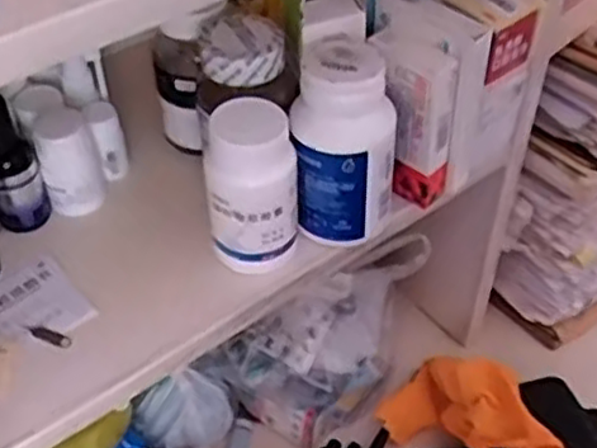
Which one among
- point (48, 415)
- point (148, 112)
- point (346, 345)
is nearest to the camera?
point (48, 415)

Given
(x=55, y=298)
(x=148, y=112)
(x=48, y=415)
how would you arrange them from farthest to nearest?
(x=148, y=112)
(x=55, y=298)
(x=48, y=415)

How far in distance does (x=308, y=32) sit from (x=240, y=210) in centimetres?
10.9

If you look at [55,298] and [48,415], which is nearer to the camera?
[48,415]

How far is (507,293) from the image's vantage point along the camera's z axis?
0.745m

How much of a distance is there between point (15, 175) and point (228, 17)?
0.159m

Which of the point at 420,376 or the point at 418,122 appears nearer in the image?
the point at 418,122

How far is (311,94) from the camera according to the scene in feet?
1.463

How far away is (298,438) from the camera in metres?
0.680

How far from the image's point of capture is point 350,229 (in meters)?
0.494

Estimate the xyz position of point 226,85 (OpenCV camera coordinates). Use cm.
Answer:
(-4.2, -8.0, 47.4)

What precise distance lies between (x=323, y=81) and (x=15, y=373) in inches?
9.04

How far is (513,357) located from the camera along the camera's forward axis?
0.733 m

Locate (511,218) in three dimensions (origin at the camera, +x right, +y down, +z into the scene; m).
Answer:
(0.178, -0.004, 0.673)

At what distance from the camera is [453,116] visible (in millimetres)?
496

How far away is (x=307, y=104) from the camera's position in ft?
1.485

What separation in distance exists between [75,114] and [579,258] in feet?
1.448

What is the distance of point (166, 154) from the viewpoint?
56.4 cm

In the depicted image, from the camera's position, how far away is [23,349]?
1.496 ft

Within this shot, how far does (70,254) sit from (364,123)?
0.214 meters

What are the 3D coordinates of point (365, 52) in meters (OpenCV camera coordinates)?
(0.037, -0.095, 0.452)

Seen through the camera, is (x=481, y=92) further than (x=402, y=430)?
No

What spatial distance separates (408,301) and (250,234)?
1.112ft
